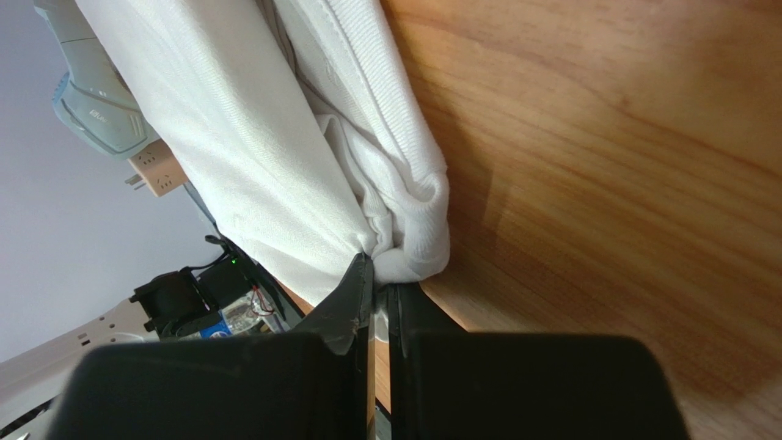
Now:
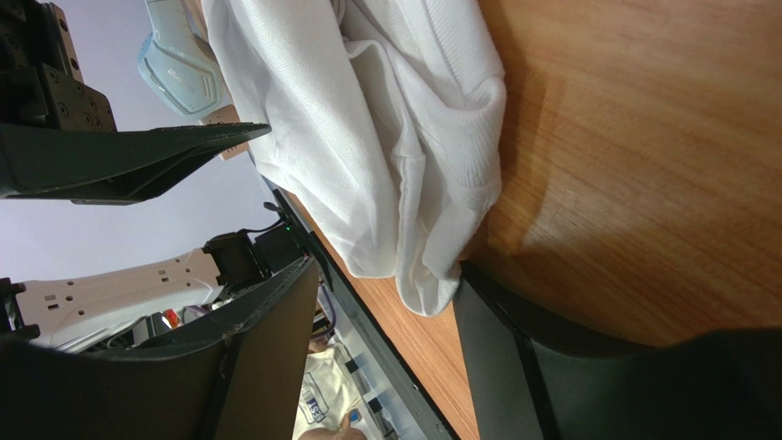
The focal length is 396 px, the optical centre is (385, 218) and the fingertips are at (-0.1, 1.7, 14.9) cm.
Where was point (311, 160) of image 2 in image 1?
[283, 228]
